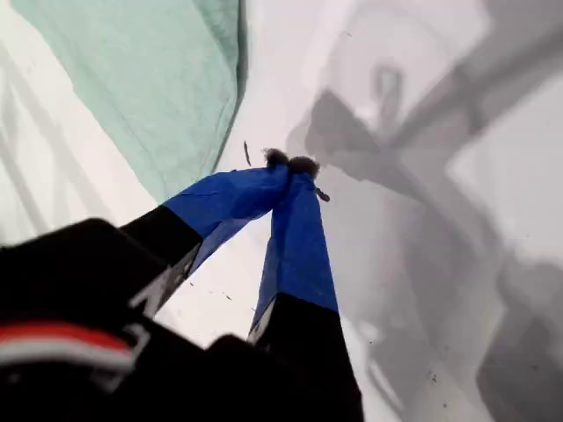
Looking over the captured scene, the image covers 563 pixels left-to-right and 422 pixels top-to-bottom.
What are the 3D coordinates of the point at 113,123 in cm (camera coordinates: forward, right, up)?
(30.4, -11.5, 6.1)

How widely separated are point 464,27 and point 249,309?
0.175 metres

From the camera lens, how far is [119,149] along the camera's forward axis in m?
0.309

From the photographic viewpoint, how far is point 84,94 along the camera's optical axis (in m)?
0.325

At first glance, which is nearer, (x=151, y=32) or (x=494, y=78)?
(x=494, y=78)

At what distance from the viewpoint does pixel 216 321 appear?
0.272 metres

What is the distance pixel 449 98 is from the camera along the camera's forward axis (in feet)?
0.455

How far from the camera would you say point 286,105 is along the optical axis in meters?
0.188

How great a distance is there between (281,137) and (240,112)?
29 mm

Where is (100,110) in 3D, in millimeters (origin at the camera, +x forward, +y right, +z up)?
(313, -128, 73)

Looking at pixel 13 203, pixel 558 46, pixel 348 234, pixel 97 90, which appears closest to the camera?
pixel 558 46

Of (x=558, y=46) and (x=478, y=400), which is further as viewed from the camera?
(x=478, y=400)

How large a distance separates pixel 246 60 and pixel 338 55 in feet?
0.170

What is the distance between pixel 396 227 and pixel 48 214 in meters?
0.418

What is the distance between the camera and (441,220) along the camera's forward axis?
15.1cm

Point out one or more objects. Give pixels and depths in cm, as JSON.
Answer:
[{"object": "cloth", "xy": [142, 79], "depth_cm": 26.3}]

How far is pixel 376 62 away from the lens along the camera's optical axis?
0.503 ft

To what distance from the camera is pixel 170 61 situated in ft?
0.779
